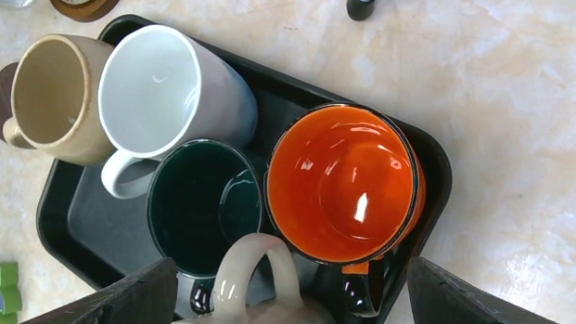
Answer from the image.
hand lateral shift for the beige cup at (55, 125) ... 19.4 centimeters to the left
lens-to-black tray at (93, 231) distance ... 40.1 centimeters
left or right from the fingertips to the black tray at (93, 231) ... left
